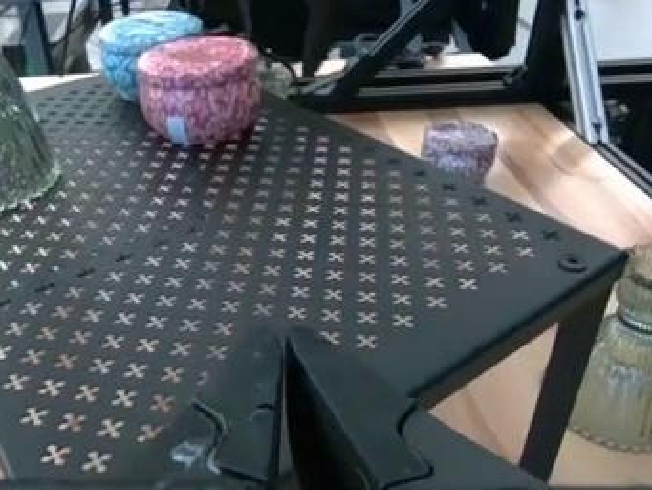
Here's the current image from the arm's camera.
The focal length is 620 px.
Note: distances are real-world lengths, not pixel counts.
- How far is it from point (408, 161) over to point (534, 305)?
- roughly 10.6 cm
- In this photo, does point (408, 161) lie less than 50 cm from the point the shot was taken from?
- yes
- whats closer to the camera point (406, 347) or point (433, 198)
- point (406, 347)
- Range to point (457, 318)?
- roughly 21.2 cm
